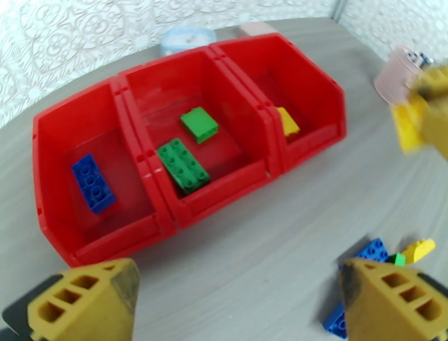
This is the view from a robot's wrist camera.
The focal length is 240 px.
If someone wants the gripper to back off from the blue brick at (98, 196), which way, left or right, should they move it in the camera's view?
Right
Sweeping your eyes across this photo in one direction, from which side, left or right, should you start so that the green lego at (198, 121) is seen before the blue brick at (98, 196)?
Right
